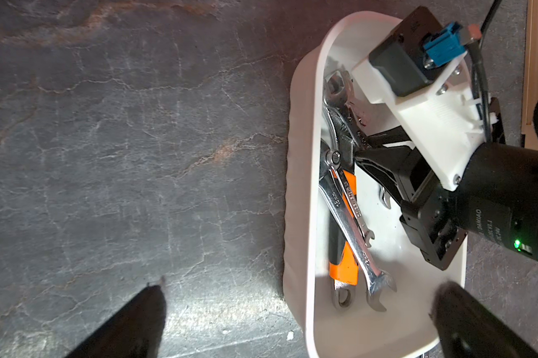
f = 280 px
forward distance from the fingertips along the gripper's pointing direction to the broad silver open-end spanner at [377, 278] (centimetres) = 12
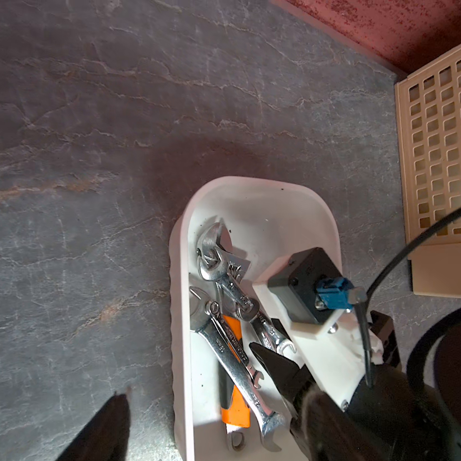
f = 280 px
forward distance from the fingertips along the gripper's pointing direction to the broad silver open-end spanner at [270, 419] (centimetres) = 11
